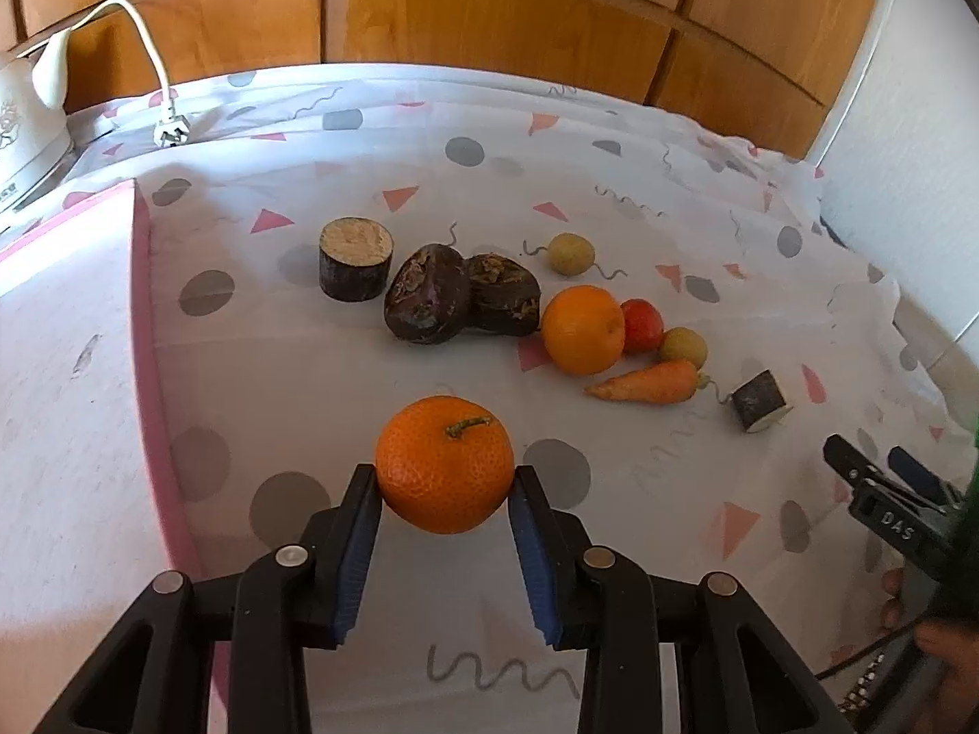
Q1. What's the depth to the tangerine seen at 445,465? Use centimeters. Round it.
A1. I'd say 10 cm.

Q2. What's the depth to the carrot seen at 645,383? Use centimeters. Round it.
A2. I'd say 18 cm.

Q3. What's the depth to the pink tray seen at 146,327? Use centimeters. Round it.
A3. I'd say 15 cm.

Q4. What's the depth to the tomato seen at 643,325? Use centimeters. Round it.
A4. I'd say 19 cm.

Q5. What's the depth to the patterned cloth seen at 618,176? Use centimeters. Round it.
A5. I'd say 31 cm.

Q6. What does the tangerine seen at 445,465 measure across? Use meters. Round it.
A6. That'd be about 0.04 m.

